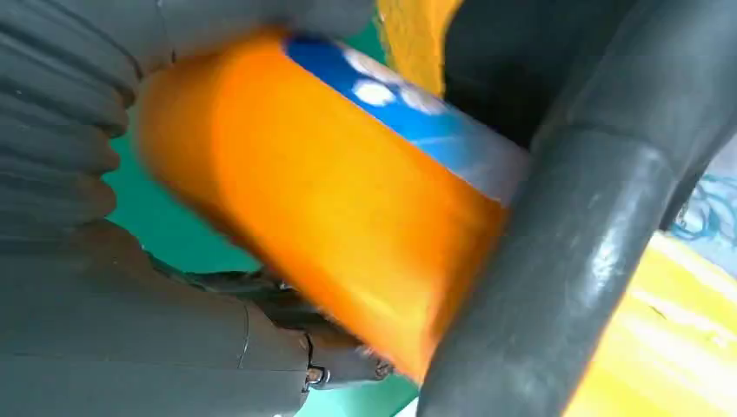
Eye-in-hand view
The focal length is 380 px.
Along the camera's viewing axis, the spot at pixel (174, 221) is 240 mm out.
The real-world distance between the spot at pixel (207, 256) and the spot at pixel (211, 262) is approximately 7 mm.
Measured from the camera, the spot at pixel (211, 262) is 272 mm away.
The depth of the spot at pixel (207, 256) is 267 mm.
